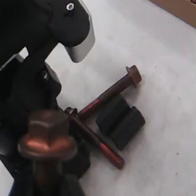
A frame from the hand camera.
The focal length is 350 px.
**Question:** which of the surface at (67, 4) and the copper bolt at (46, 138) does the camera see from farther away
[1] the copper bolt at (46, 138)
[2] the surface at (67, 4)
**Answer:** [2]

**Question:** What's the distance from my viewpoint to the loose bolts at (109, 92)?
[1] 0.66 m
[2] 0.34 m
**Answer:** [2]

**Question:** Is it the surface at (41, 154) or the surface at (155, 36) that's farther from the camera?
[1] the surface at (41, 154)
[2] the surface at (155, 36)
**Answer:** [2]

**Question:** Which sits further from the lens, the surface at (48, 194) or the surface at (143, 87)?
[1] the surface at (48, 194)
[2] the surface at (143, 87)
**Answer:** [2]

